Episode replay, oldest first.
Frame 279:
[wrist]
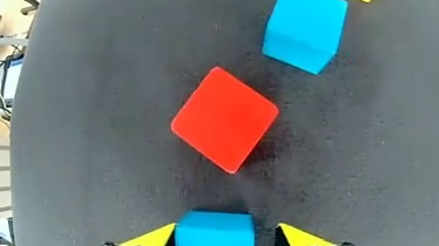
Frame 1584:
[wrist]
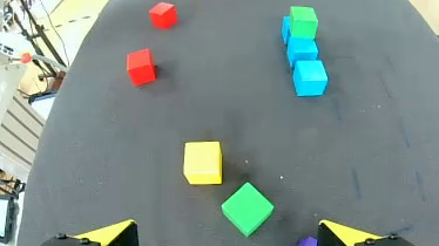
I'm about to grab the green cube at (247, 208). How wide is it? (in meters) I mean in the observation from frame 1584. 0.033 m
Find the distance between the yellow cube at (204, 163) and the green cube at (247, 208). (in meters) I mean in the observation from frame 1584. 0.052 m
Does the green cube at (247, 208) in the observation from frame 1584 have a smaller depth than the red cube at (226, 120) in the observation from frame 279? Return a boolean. False
